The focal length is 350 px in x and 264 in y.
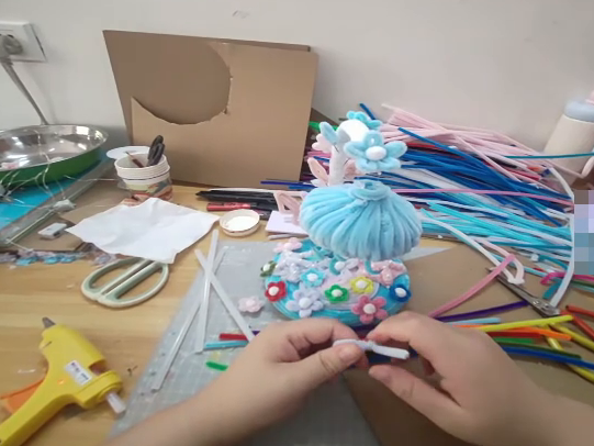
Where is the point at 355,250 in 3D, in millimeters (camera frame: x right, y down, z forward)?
(43, 25, 253)

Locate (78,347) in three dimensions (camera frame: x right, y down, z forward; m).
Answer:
(-0.193, 0.144, 0.355)

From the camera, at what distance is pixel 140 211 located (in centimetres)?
51.9

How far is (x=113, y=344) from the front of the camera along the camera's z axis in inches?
14.85

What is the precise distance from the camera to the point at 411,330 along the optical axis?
23.8 cm

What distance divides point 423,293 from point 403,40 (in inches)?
18.61

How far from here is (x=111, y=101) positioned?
1.885 feet

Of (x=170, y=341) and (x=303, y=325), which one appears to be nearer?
(x=303, y=325)

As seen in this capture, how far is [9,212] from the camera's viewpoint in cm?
48.0

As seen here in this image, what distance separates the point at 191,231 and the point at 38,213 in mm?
202

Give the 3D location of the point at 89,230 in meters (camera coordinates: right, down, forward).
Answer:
(-0.262, 0.008, 0.478)

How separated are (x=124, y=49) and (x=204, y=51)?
0.399 feet

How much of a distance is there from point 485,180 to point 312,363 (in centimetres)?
44.0

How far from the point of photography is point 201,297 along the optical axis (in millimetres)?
407

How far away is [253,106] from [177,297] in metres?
0.367

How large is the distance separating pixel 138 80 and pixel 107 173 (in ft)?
0.717

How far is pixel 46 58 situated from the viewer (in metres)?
0.552

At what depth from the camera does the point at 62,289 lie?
1.444 ft

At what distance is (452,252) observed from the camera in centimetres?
45.6
